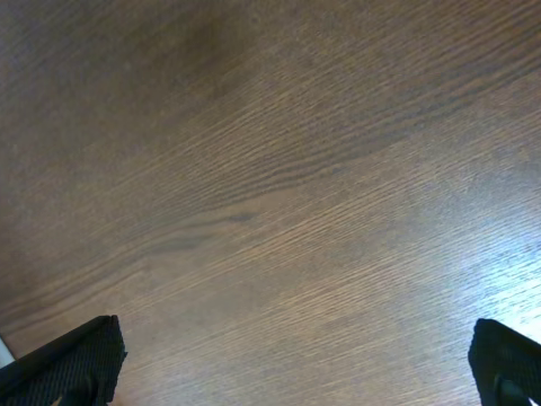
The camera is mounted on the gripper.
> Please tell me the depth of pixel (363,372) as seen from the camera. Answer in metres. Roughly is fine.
About 0.28 m.
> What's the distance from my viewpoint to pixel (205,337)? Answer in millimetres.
About 302 mm.
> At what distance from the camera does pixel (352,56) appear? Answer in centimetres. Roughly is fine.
About 24 cm.
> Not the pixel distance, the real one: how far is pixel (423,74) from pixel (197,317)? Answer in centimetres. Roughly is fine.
About 25 cm.
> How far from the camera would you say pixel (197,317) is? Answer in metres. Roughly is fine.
About 0.30 m.
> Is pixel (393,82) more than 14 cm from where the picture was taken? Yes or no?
Yes.
